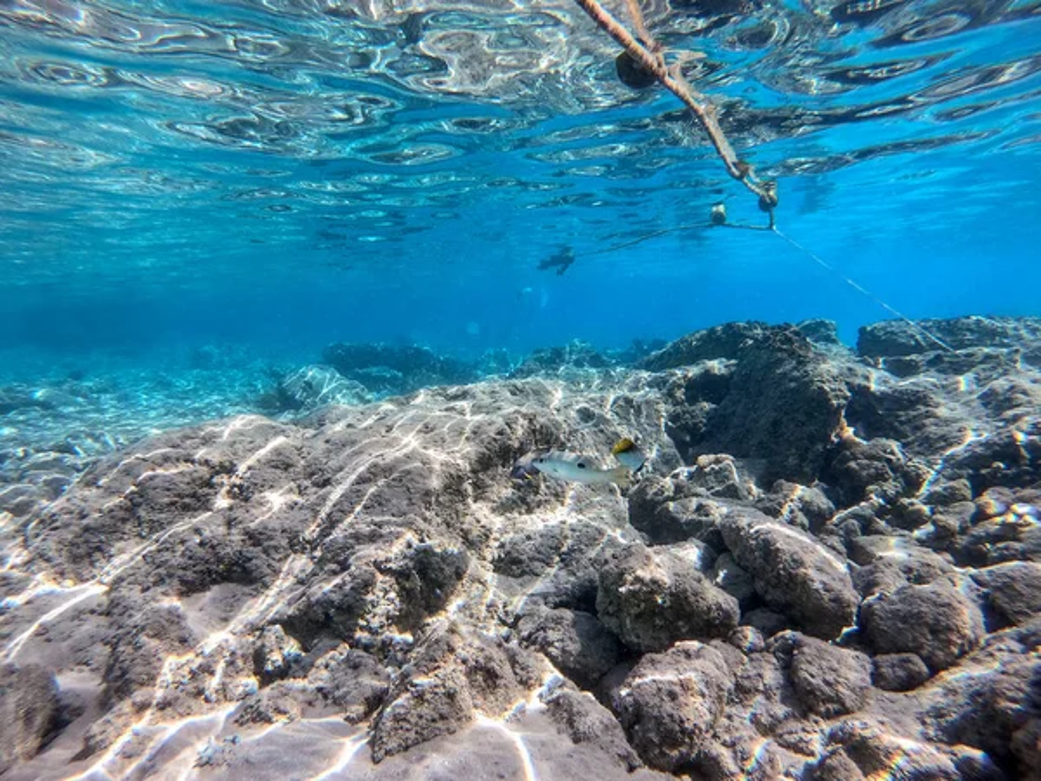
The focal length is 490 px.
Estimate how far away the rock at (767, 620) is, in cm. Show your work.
Edge pixels: (748, 610), (781, 631)
Real size ≈ 27.2 cm
Apparent size = √((781 - 748)² + (631 - 610)²) = 39 px
Distance from the camera = focal length · real size / apparent size = 490 · 27.2 / 39 = 341.7 cm
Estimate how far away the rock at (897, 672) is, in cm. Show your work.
Edge pixels: (872, 673), (930, 673)
Real size ≈ 33.8 cm
Apparent size = 930 - 872 = 58 px
Distance from the camera = focal length · real size / apparent size = 490 · 33.8 / 58 = 285.6 cm
